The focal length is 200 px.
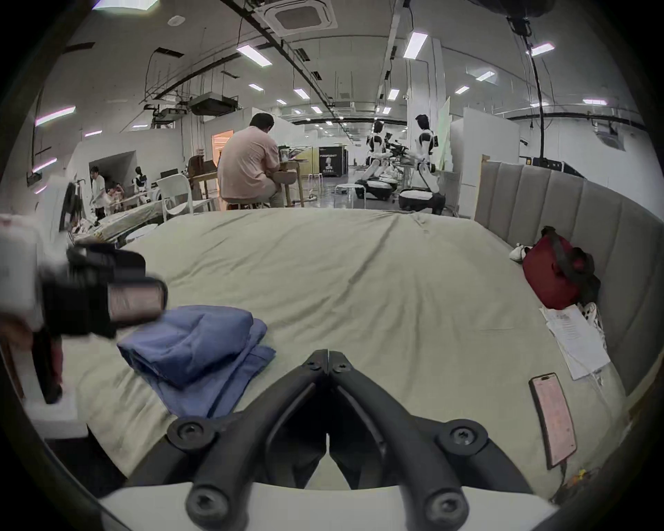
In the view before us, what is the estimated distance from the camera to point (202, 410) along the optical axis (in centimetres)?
15.7

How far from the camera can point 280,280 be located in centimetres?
42.3

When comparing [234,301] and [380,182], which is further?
[380,182]

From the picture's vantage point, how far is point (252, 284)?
407 millimetres

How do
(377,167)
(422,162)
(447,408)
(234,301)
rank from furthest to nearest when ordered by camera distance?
(377,167) → (422,162) → (234,301) → (447,408)

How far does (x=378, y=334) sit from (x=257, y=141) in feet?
5.285

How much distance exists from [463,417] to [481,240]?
2.298 feet

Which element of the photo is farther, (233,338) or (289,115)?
(289,115)

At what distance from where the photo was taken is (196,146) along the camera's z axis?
208.29 inches

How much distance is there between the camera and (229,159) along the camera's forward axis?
123.9 cm

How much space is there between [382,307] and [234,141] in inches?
63.76

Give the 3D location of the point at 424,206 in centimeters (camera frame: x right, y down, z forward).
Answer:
(132.2, -85.3, 254.0)

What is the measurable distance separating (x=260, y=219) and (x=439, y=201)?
8.399 ft

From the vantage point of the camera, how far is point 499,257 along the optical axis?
0.514m

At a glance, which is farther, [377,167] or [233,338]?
[377,167]

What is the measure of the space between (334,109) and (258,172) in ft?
24.265

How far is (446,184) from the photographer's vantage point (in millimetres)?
2969

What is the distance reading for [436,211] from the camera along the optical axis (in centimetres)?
253.3

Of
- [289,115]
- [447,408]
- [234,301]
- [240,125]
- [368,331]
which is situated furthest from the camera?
[289,115]

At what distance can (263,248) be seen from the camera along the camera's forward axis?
56.8cm

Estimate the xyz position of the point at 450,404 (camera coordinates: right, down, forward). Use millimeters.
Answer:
(149, 174, 177)

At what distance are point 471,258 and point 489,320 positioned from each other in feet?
0.917

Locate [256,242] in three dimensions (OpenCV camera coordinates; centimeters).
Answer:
(-24.4, -7.4, 60.6)
